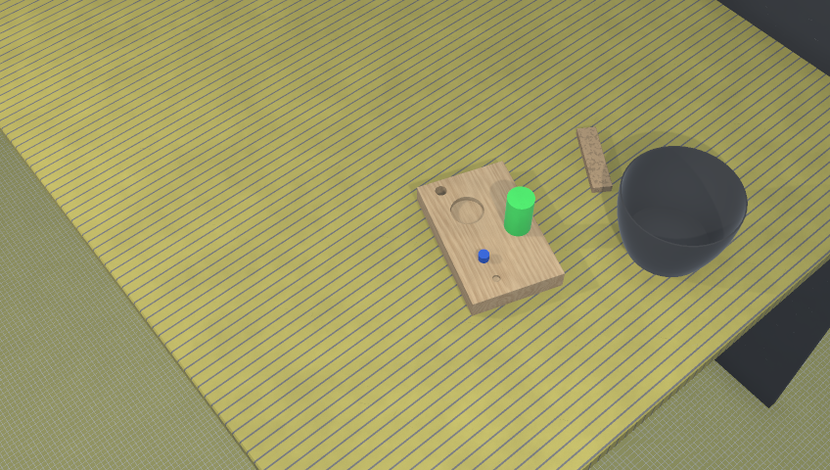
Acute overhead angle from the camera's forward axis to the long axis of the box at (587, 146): 5°
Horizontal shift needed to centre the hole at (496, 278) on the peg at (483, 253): 1.3 inches
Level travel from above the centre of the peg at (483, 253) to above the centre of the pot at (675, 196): 9.4 inches
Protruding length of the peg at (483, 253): 0.4 inches
